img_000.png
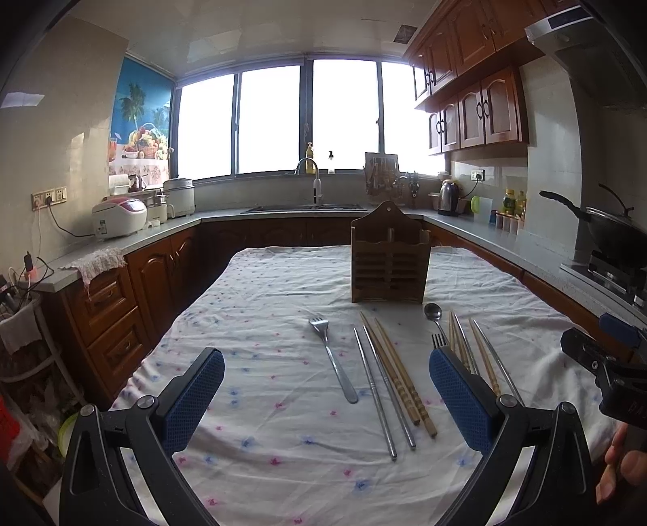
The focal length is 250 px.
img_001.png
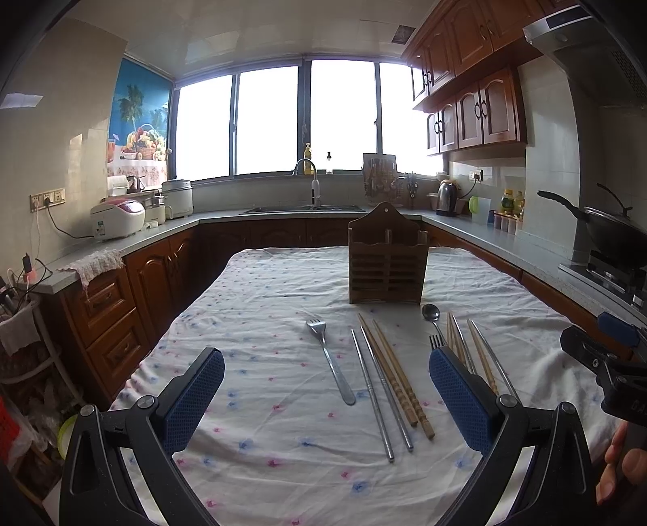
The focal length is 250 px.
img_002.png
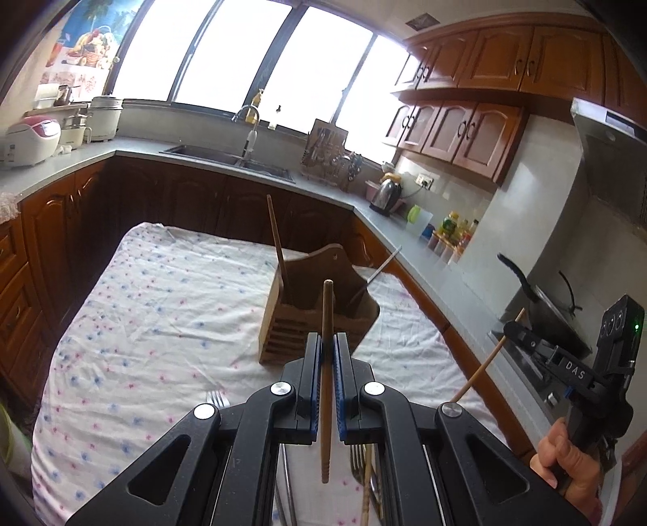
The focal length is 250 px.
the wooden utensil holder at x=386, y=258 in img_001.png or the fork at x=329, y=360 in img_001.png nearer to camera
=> the fork
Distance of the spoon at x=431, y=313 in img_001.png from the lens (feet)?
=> about 1.3 feet
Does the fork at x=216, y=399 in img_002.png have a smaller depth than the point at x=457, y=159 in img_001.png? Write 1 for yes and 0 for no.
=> 1
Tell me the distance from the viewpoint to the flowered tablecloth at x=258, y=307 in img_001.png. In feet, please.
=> about 1.5 feet
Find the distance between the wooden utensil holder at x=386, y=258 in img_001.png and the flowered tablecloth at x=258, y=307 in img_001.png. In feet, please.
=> about 0.8 feet
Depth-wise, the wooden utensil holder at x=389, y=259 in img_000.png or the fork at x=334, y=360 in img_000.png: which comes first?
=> the fork
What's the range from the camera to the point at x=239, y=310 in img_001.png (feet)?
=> about 1.5 feet
